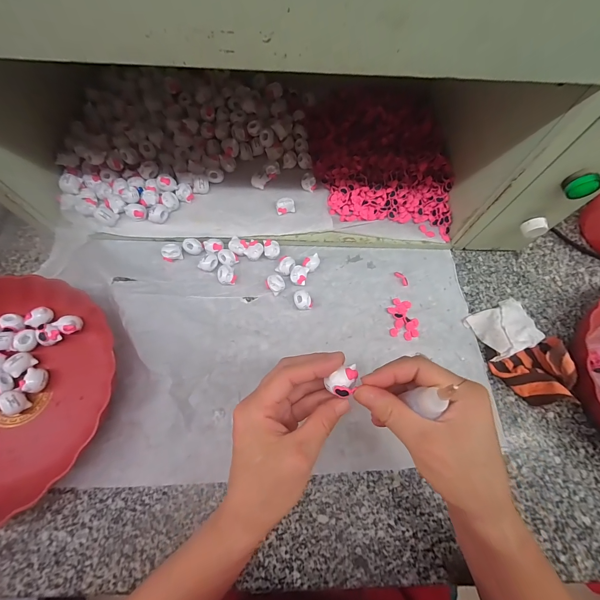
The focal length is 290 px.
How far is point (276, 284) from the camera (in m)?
0.373
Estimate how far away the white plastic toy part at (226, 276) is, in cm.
38.4
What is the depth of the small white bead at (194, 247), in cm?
39.9
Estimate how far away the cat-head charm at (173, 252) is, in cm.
39.4
